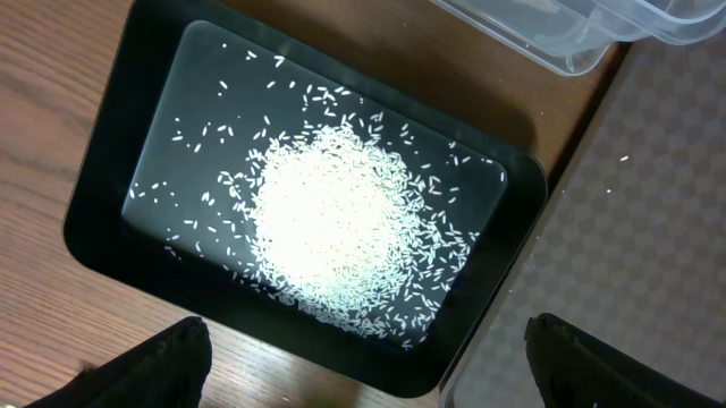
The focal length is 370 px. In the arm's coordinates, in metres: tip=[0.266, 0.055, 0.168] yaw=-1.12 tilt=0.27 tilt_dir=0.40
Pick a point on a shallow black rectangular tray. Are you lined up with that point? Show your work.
Shallow black rectangular tray: at (107, 247)
Going straight down, the gripper lands at: (361, 208)
Offset right in the image ≈ -0.179 m
Offset up in the image ≈ -0.028 m
Image right, in the arm's axes = (cos(yaw), sin(yaw)) = (cos(-1.12), sin(-1.12)) = (0.436, -0.900)
Image up, in the arm's axes = (-sin(yaw), cos(yaw)) = (0.900, 0.436)
Move = offset right × image right + offset up × image up = -0.179 × (0.436, -0.900) + (-0.028) × (0.900, 0.436) = (-0.103, 0.149) m
Target = tip + move = (0.266, 0.055) + (-0.103, 0.149) = (0.163, 0.204) m
Length of the move = √((-0.103)² + 0.149²) = 0.181 m
Lined up (within 0.02 m)? 0.181 ≥ 0.02, so no
